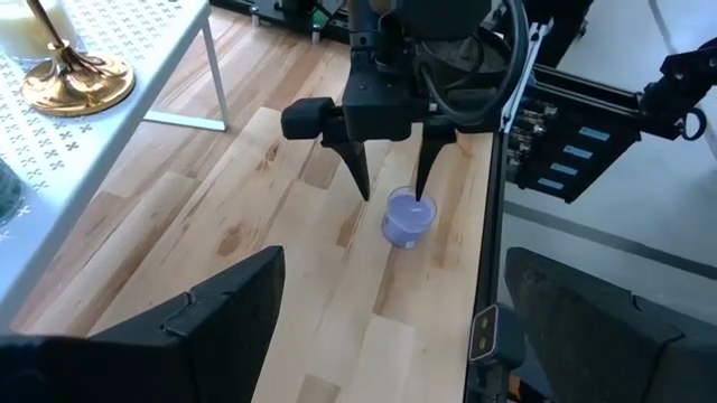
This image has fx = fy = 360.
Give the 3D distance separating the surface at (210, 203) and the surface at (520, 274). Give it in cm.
About 36.1 cm
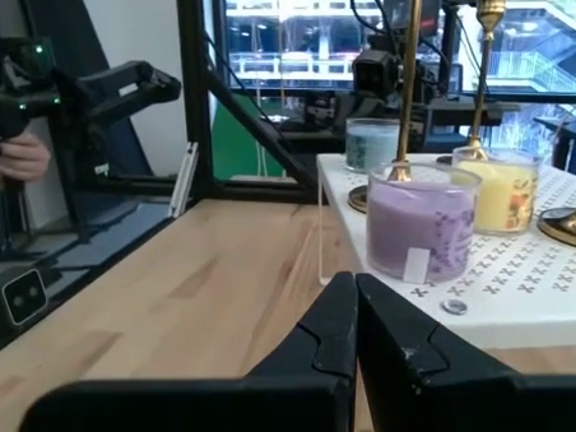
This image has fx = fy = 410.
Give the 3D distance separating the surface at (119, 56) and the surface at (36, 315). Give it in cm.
About 319.8 cm
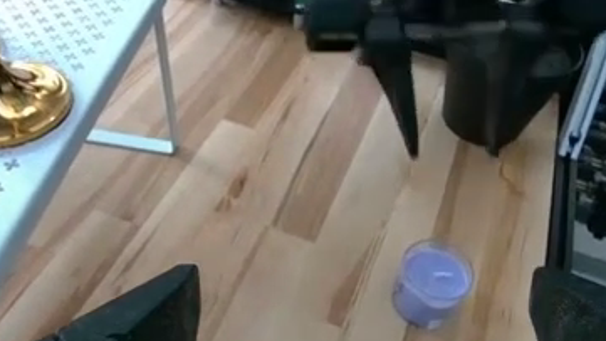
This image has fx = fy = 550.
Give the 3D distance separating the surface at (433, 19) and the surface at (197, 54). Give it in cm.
About 33.4 cm
